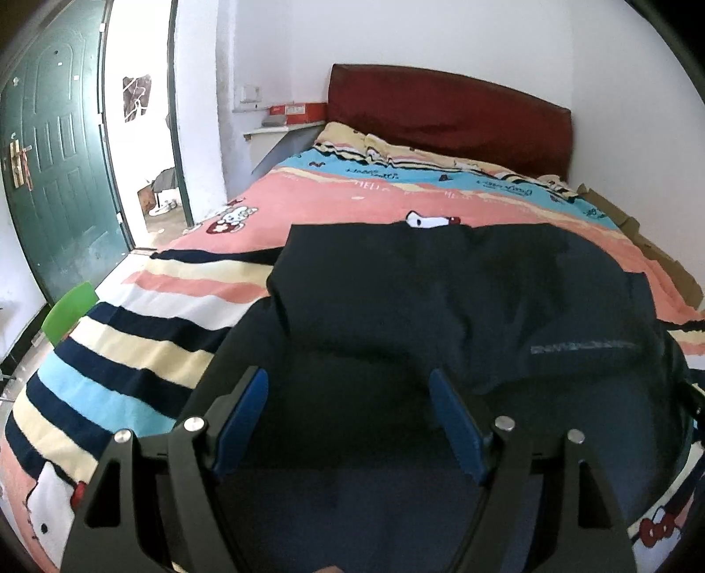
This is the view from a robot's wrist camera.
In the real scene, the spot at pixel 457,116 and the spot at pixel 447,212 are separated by 93.4 cm, point to point.
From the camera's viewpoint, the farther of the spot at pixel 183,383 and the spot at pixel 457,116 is the spot at pixel 457,116.
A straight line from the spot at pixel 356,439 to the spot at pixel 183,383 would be 19.5 cm long.
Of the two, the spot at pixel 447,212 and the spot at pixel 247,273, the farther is the spot at pixel 447,212.
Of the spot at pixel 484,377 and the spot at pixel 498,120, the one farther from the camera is the spot at pixel 498,120.
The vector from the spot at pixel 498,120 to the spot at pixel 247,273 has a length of 147.4 cm.
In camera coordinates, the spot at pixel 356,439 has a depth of 12.7 cm.
